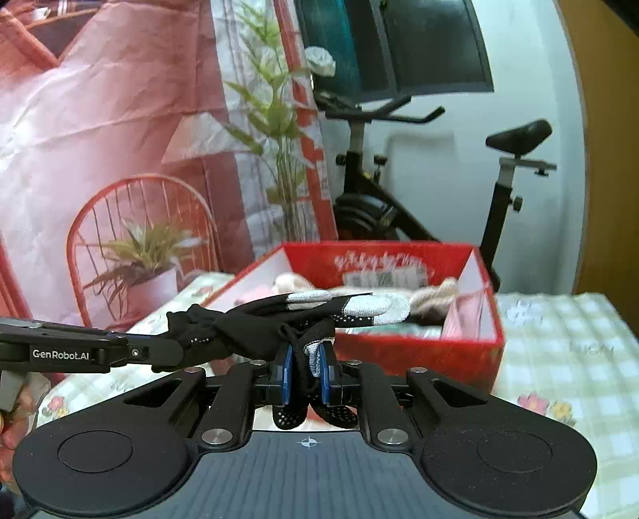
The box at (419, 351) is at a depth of 214 mm.
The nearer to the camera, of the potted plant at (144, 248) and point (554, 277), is the potted plant at (144, 248).
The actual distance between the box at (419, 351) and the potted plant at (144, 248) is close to 659 mm.
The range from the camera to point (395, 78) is 1198 mm.
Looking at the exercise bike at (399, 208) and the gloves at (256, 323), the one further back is the exercise bike.
